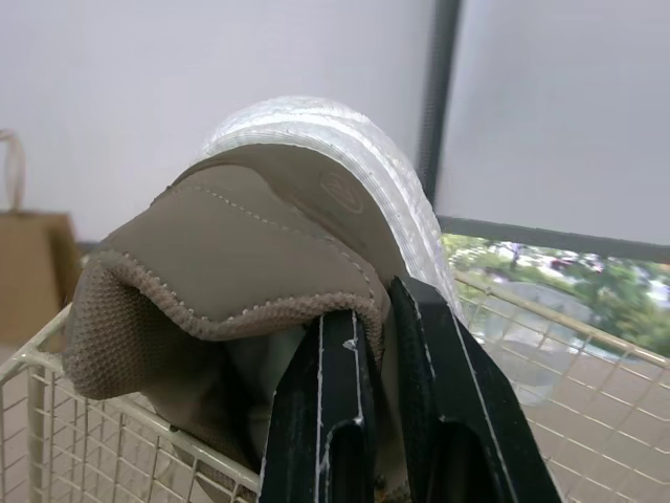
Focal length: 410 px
Please determine how far apart the tan shoe at pixel (x=272, y=241) and pixel (x=267, y=165) are. Use mm. No need to be exact. Leave out the unit. Answer: 42
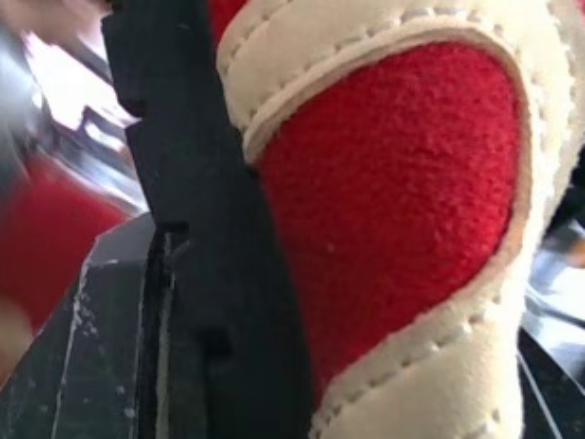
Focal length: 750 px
Please determine how far apart pixel (x=322, y=243) and pixel (x=122, y=246) are. Use mm. No need to be exact. Leave out the unit. Answer: 31
